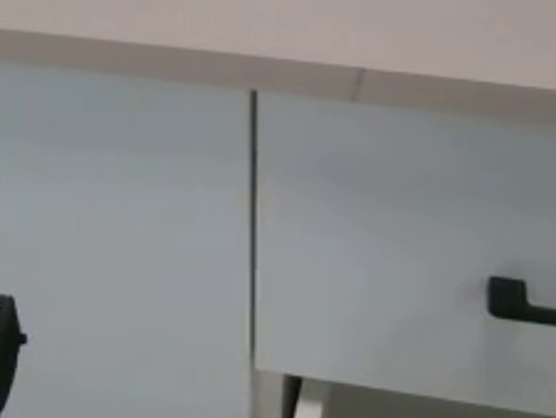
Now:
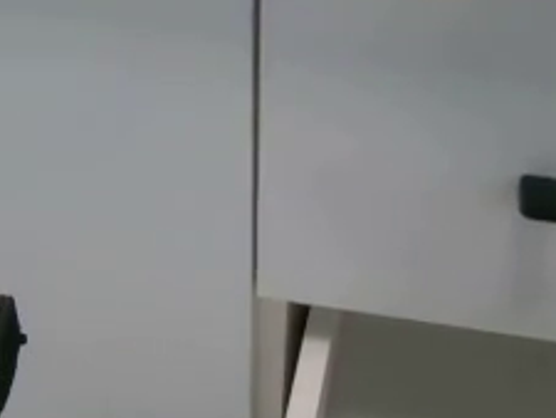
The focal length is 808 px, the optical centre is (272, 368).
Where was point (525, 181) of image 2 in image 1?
[492, 282]
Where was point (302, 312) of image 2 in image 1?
[296, 383]
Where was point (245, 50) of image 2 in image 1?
[244, 173]
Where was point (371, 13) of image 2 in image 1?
[354, 148]
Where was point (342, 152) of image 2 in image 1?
[330, 255]
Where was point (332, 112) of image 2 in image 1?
[321, 224]
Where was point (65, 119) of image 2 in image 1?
[83, 223]
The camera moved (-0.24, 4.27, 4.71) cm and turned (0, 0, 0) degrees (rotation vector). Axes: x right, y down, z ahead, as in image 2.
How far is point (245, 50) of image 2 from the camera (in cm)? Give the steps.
In image 1: (244, 173)
Lens distortion: small
Without the rotation = (244, 173) rotated by (0, 0, 0) degrees = (244, 173)
Parallax in y = 173 − 50 = 123 px
Pixels from centre = 173 − 368 = -195 px
Depth = (focal length × move down − pixels from centre × move ahead) / parallax = (808 × 4.27 − (-195) × 4.71) / 123 = (3450.16 − (-918.45)) / 123 = 4368.61 / 123 = 35.5 cm
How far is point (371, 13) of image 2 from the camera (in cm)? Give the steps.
In image 1: (354, 148)
Lens distortion: small
Without the rotation = (354, 148) rotated by (0, 0, 0) degrees = (354, 148)
Parallax in y = 148 − 13 = 135 px
Pixels from centre = 148 − 368 = -220 px
Depth = (focal length × move down − pixels from centre × move ahead) / parallax = (808 × 4.27 − (-220) × 4.71) / 135 = (3450.16 − (-1036.2)) / 135 = 4486.36 / 135 = 33.2 cm
